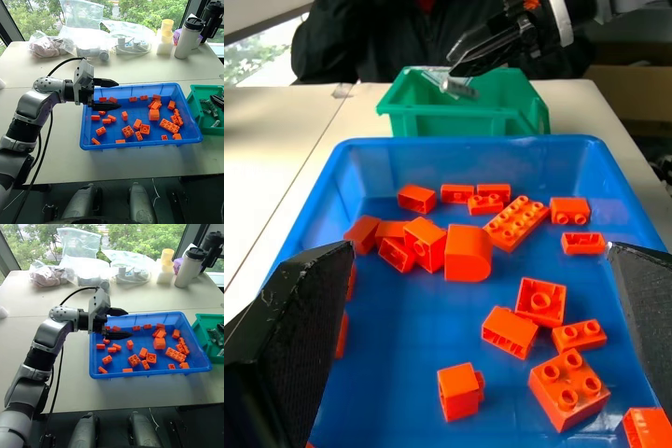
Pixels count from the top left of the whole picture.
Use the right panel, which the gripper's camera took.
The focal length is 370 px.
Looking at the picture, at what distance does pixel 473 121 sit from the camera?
346 millimetres

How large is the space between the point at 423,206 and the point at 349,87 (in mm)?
390

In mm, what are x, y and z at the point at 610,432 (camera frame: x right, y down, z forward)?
(85, 110, 193)

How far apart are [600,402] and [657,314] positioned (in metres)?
0.143

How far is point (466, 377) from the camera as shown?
19.0 cm

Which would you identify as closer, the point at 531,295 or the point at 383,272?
the point at 531,295

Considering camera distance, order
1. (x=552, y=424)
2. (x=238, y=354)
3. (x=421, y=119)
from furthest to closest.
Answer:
(x=421, y=119) → (x=552, y=424) → (x=238, y=354)

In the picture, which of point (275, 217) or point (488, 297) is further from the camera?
point (275, 217)

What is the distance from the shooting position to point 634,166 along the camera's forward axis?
15.69 inches

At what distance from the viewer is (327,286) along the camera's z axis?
81 millimetres

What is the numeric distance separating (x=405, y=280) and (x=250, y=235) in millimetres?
157

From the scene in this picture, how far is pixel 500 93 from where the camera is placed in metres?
0.433

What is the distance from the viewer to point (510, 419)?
0.201m

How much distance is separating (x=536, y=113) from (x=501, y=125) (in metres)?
0.082

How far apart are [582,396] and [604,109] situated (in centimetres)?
45.0

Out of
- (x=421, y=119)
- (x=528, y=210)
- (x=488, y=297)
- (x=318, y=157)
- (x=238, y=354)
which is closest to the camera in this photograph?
(x=238, y=354)

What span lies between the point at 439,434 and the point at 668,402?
154 millimetres

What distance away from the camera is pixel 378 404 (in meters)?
0.210

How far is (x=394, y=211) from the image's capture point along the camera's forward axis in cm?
34.2

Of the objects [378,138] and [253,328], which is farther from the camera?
[378,138]

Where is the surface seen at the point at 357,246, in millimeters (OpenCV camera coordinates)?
(-71, 18, 293)

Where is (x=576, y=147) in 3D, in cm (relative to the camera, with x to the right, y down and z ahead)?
(11.4, -6.8, 32.8)

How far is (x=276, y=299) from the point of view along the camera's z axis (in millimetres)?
65
